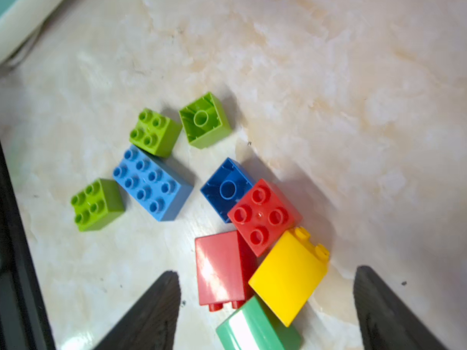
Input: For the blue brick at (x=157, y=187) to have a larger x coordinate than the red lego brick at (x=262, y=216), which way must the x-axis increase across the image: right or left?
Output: Left
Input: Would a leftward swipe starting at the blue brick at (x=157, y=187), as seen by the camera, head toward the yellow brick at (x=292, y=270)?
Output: No
